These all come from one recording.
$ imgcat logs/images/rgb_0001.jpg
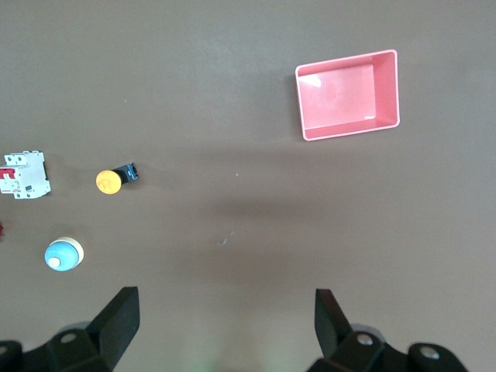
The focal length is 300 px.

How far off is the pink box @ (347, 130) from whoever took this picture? Estimated at 47.6cm.
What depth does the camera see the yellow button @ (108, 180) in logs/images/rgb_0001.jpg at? 47.2cm or so.
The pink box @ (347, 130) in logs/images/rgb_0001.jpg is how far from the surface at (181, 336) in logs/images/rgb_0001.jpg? Just about 53.8cm.
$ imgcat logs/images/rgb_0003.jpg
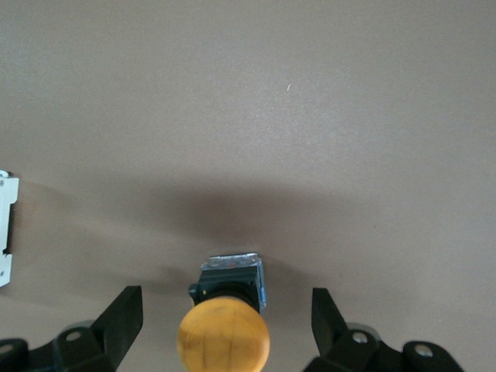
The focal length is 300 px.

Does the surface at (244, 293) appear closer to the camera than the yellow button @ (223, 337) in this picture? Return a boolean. false
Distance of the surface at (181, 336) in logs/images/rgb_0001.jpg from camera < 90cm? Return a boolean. true
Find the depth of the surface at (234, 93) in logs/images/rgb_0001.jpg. Looks like 50.6cm.
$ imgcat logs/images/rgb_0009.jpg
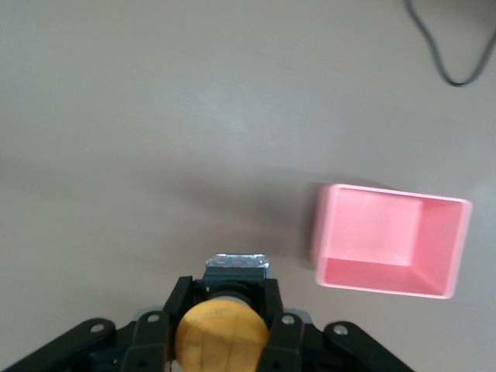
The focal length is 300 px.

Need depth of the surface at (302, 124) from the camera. Roughly 36.5cm from the viewpoint.
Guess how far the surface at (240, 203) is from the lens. Close to 37.4cm.
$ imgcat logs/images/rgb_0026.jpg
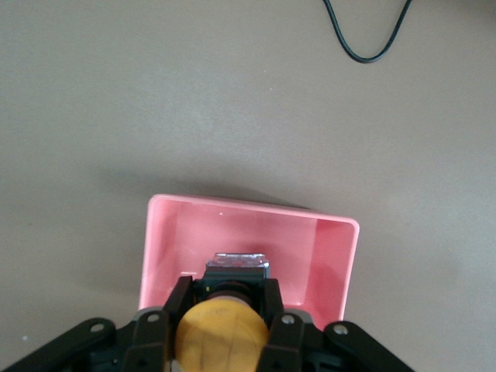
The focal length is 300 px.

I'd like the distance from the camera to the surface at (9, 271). Maybe 26.5cm.
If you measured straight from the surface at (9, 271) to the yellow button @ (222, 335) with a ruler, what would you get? About 25.3cm, straight-line.
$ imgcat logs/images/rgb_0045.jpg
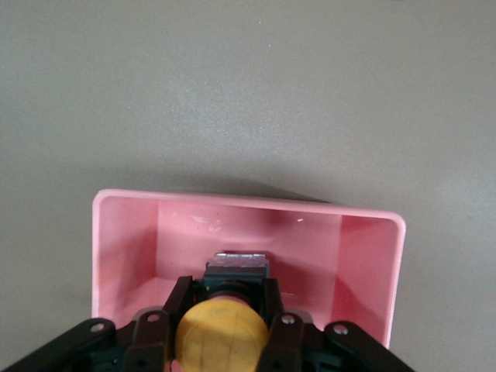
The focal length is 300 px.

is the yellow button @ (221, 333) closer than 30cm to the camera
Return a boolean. true
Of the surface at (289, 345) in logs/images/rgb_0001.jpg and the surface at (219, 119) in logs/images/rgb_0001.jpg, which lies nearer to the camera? The surface at (219, 119) in logs/images/rgb_0001.jpg is closer.
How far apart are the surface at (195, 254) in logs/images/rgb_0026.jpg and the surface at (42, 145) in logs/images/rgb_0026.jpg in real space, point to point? Approximately 16.3cm.
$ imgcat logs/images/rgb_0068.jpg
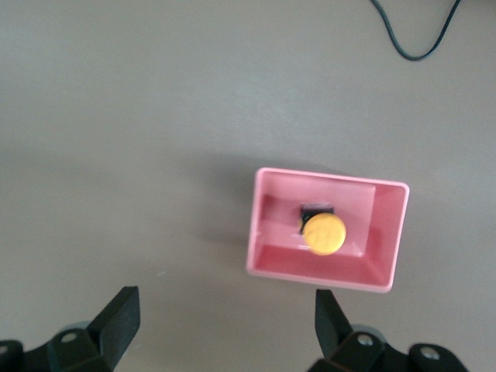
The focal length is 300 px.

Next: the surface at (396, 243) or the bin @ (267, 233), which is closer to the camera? The surface at (396, 243) is the nearer one.
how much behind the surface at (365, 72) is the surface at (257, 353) Roughly 5.8cm farther from the camera.
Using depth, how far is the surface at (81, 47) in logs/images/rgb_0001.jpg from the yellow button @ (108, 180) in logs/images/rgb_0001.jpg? 23.0cm or so.
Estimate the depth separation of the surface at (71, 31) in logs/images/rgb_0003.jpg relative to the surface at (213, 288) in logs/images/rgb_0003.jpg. The surface at (71, 31) in logs/images/rgb_0003.jpg is 3.0cm farther back.
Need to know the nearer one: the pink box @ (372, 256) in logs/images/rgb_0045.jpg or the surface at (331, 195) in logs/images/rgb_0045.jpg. It looks like the pink box @ (372, 256) in logs/images/rgb_0045.jpg is nearer.
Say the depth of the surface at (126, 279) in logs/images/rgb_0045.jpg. Estimated at 16.7cm.
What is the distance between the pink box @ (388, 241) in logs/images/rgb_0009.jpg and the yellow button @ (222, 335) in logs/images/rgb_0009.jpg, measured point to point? Just about 32.5cm.
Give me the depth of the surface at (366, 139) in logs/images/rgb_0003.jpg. About 18.9cm.
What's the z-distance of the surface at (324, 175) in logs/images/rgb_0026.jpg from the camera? 27.6cm or so.
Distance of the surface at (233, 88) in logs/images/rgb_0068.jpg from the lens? The depth is 35.0cm.
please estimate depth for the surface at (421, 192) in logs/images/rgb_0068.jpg Roughly 34.7cm from the viewpoint.
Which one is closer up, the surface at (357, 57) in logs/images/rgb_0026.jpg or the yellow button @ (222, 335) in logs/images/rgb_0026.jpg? The yellow button @ (222, 335) in logs/images/rgb_0026.jpg, by the look of it.
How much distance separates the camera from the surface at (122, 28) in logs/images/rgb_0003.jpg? Depth: 18.6cm.
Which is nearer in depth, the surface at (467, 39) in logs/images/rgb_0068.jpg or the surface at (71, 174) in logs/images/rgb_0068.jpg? The surface at (467, 39) in logs/images/rgb_0068.jpg, by the look of it.
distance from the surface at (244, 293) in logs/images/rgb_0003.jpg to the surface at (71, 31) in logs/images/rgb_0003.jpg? Close to 19.1cm.
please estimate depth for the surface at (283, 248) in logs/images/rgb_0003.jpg The camera is 19.7cm from the surface at (283, 248) in logs/images/rgb_0003.jpg.
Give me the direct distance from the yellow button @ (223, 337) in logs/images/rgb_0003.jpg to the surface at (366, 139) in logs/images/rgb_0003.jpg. About 14.2cm, straight-line.
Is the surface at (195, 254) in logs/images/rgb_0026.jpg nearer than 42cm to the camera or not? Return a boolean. true
